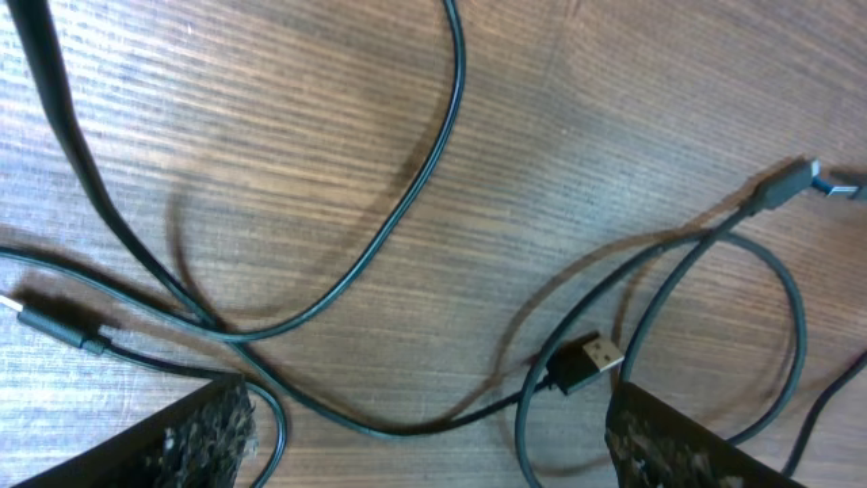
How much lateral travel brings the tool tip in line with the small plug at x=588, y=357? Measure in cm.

Right by 6.1 centimetres

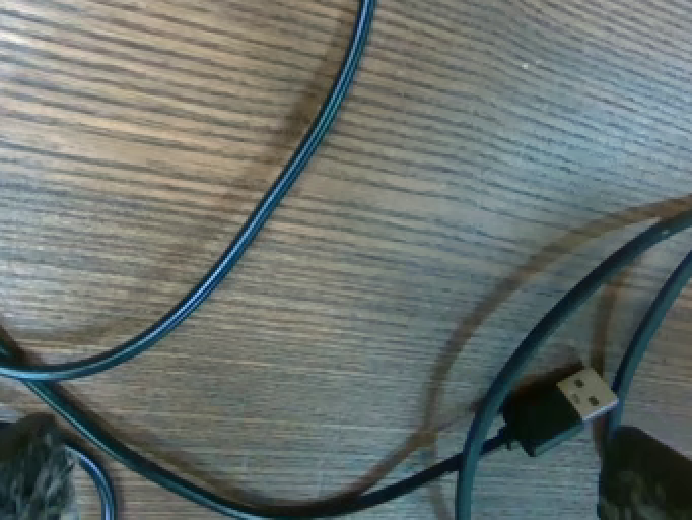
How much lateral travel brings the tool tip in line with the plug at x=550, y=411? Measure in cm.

Right by 5.5 centimetres

